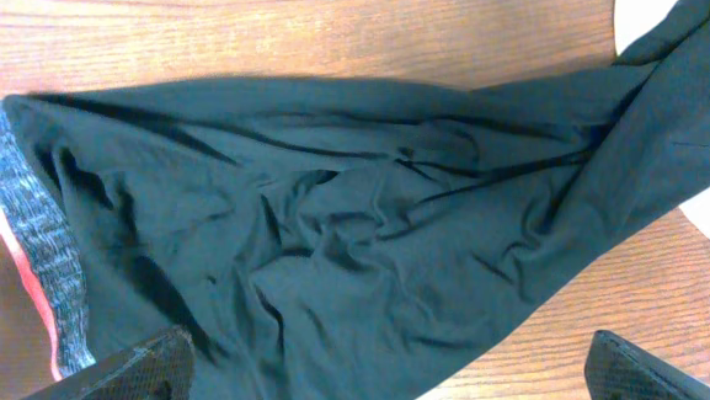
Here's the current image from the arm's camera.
Operator: I want to know the distance between the gripper fingertips and the black fabric at 346,222. (Unit: millimeters)
Robot: Approximately 232 mm.
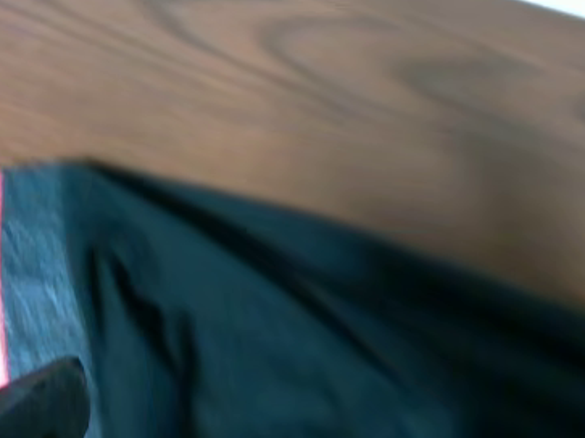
Operator: I want to know the distance between the gripper fingertips and the black fabric at 326,372. (Unit: millimeters)
Robot: Approximately 212 mm.
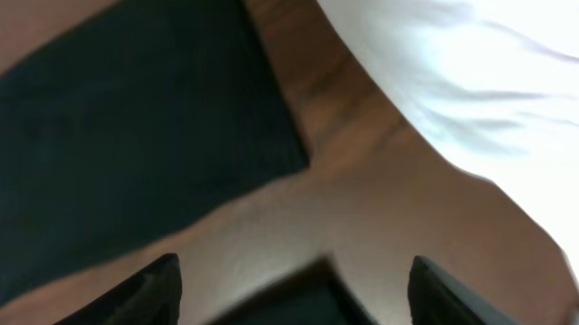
Operator: I want to know the distance between the gripper fingertips and the white garment at 491,50. (Unit: millimeters)
Robot: Approximately 143 mm.
